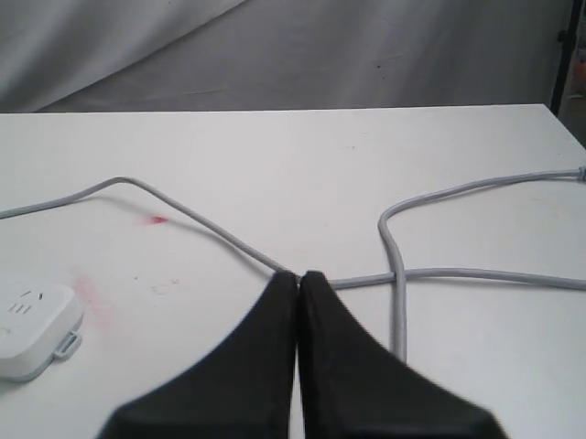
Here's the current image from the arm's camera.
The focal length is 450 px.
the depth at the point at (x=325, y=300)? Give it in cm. about 9.8 centimetres
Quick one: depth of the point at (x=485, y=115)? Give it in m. about 0.630 metres
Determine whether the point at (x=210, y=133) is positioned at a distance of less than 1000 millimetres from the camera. yes
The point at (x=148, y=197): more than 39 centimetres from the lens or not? yes
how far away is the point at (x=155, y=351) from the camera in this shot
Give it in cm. about 32.1 centimetres
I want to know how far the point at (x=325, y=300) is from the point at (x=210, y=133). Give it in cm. about 54.8 centimetres
